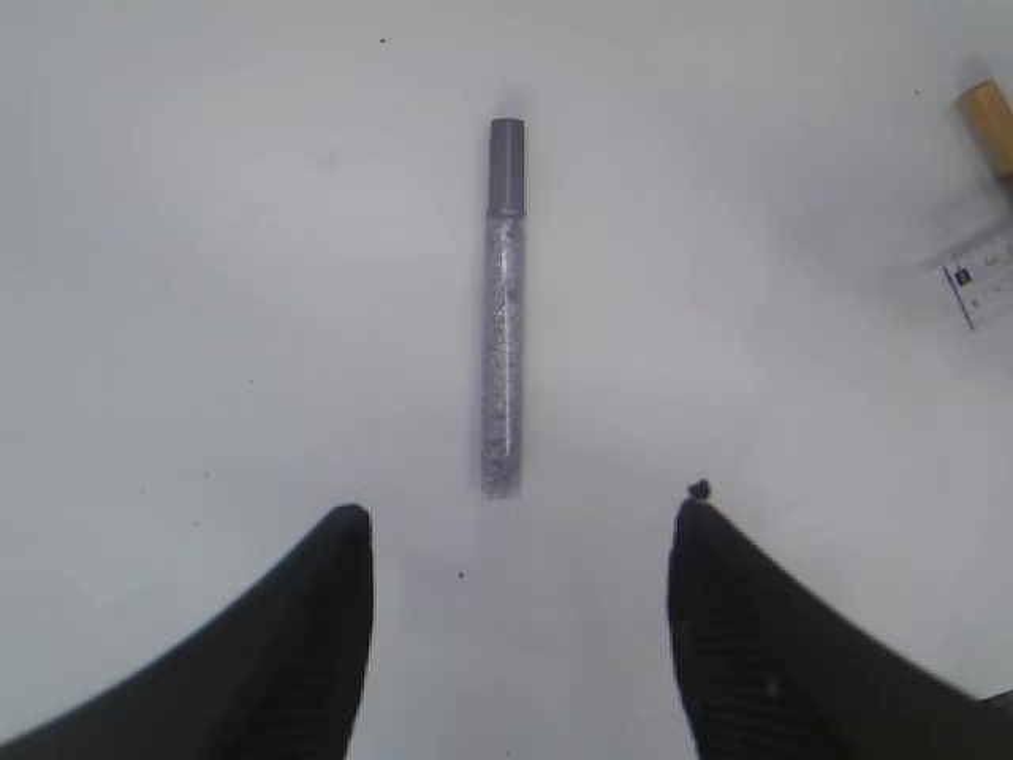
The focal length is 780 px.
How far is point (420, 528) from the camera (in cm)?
27.7
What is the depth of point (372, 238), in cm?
26.8
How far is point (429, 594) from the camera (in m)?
0.279
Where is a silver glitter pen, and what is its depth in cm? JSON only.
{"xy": [504, 217], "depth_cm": 26.2}
